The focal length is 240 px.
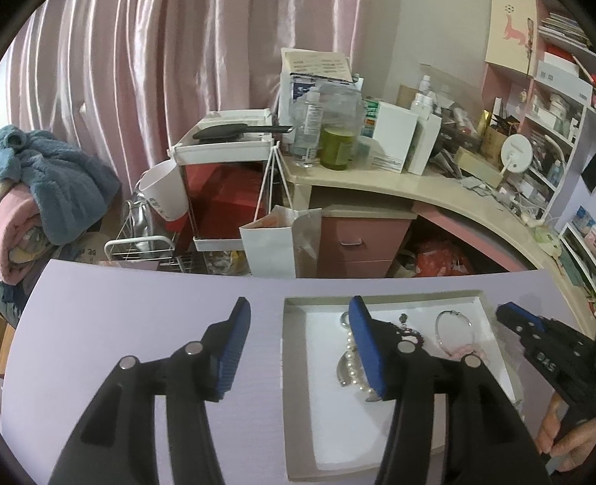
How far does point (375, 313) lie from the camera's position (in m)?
0.267

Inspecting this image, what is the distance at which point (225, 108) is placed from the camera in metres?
0.675

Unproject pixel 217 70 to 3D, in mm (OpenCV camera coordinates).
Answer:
(-262, -554, 577)

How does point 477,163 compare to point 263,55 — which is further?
point 477,163

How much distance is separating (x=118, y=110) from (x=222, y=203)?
0.598 meters

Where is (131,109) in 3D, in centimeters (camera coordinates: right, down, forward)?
(-59.3, -47.5, 58.3)

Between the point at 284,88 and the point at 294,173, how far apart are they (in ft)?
0.829

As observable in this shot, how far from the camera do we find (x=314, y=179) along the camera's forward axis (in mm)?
522

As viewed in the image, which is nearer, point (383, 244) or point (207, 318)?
point (207, 318)

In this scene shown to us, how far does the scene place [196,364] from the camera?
2.65 inches

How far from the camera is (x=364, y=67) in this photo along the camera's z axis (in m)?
0.672

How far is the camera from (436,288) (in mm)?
306

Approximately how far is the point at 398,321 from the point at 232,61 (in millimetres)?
804

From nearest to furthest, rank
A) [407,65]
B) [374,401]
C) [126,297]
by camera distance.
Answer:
[374,401], [126,297], [407,65]

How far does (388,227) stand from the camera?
67.7 centimetres

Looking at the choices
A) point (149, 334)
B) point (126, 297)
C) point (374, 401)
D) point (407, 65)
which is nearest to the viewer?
point (374, 401)

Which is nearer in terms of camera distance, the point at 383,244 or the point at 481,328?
the point at 481,328

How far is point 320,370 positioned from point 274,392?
0.052m

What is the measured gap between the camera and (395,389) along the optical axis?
61mm

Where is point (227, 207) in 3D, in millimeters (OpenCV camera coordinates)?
(-167, -82, 536)

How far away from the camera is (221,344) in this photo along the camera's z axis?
3.13 inches

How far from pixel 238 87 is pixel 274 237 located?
1.746 ft

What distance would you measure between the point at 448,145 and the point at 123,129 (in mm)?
1241
